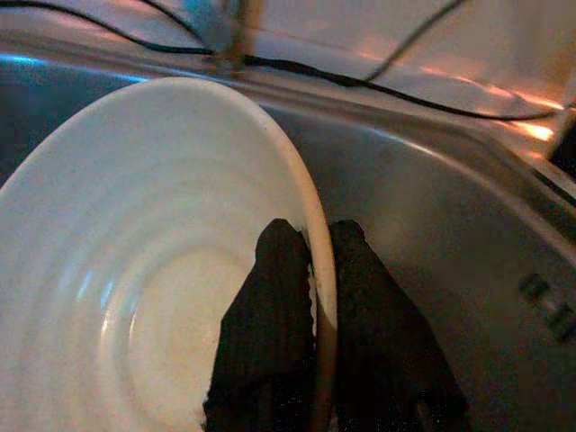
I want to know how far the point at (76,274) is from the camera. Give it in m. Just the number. 0.158
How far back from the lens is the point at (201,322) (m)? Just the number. 0.132
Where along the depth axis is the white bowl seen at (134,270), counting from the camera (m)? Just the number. 0.156
